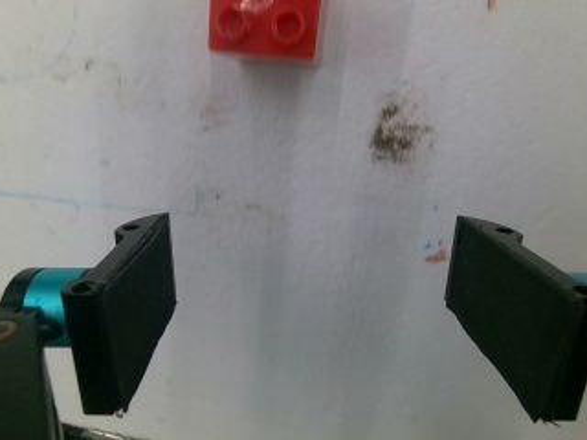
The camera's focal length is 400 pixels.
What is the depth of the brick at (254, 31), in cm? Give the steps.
True span: about 3.0 cm
Edge pixels: (210, 31), (318, 31)
Span in the image = 318 - 210 = 108 px
Depth = focal length * true span / span in the image = 400 * 3.0 / 108 = 11.1 cm
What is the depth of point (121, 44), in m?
0.159
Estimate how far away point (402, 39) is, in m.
0.143
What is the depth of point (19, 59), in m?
0.167
